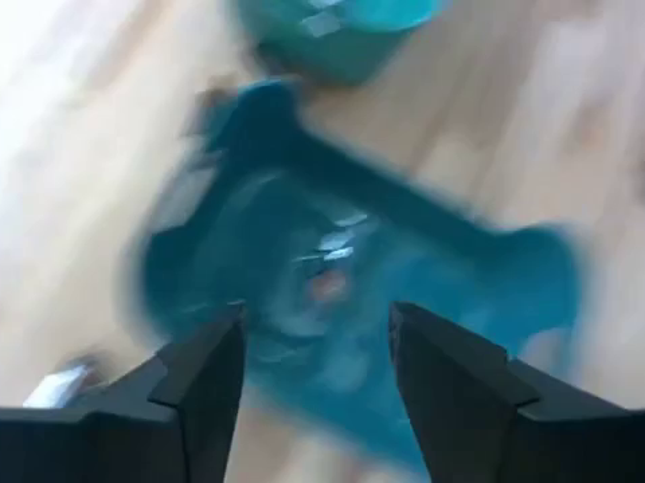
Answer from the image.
The estimated depth of the spot at <461, 297> from the camera is 11.8 in.
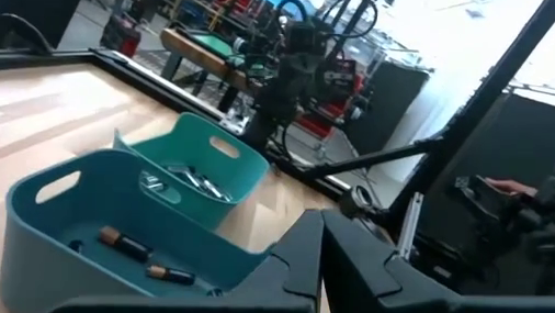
The estimated depth of the spot at <34, 2> from the camera is 108.5 in.
